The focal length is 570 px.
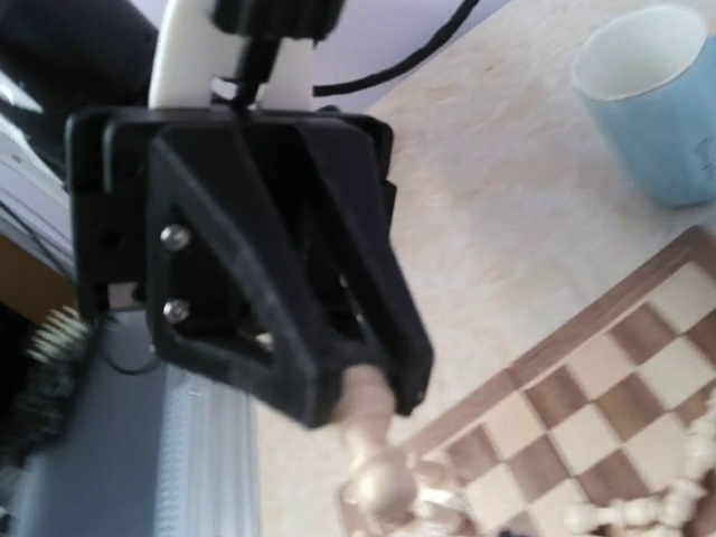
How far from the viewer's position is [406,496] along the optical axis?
0.307 feet

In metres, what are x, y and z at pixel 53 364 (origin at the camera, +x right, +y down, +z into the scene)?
(-0.546, 0.174, 0.962)

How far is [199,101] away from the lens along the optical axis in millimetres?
164

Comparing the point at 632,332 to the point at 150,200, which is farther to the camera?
the point at 632,332

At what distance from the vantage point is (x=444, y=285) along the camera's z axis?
0.454 meters

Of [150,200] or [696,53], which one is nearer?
[150,200]

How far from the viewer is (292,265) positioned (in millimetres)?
111

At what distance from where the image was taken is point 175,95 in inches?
6.33

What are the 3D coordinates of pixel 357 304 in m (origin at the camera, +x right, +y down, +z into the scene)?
(0.001, 0.008, 0.122)

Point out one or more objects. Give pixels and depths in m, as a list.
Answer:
- pale blue cup (660,101): 0.273 m

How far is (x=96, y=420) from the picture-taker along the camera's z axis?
2.406 ft

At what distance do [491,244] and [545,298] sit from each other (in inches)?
3.14

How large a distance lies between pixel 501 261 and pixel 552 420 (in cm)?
15.8

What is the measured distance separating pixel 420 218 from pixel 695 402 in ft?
1.043

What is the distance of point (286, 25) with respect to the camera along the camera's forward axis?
0.442 ft

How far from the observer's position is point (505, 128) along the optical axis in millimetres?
524

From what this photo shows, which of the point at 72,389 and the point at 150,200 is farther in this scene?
the point at 72,389

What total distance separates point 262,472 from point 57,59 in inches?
14.77
